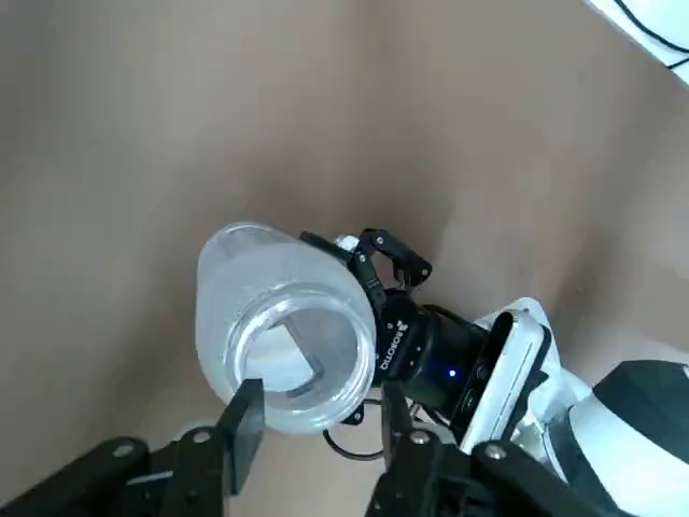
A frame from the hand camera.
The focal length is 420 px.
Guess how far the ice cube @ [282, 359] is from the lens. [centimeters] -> 18.5 centimeters
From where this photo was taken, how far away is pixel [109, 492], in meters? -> 0.094 meters
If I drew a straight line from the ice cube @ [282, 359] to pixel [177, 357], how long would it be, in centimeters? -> 23.1 centimeters
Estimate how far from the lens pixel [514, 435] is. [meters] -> 0.323 meters
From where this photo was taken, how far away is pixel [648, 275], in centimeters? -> 56.8 centimeters
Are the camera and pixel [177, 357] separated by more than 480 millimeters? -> No
